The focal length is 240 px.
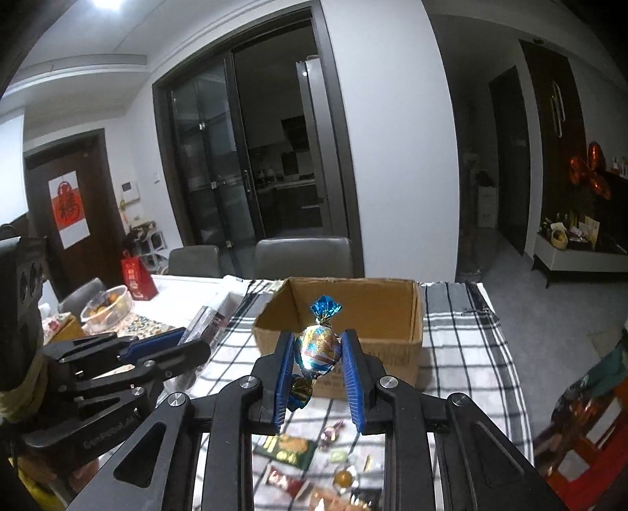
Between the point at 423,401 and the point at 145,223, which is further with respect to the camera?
the point at 145,223

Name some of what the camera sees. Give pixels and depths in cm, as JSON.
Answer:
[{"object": "red gift bag", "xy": [137, 277], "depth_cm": 77.0}, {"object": "foil-wrapped candy", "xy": [317, 346], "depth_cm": 11.4}, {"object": "table stand grey chairs", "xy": [302, 258], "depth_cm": 79.4}]

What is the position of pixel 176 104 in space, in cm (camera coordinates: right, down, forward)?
(-120.0, -140.1, 142.2)

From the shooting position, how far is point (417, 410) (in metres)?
0.062

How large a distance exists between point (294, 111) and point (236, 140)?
213.7cm

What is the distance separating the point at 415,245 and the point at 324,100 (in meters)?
1.044

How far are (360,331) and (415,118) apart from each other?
1.153 m

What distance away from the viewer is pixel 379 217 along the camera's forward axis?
4.414ft

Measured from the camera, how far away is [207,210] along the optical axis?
72.45 inches

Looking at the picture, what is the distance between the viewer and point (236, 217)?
70.39 inches

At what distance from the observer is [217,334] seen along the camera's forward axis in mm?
161

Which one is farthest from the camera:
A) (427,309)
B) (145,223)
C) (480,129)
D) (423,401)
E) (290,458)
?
(480,129)

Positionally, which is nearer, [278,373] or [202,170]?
[278,373]

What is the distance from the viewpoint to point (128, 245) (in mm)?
1776

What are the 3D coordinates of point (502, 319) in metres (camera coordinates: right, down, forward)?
(1.294, 0.342, 1.304)

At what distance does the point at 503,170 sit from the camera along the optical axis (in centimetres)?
220.9

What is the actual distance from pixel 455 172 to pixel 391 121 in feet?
1.428

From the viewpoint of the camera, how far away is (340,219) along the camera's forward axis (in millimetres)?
1562
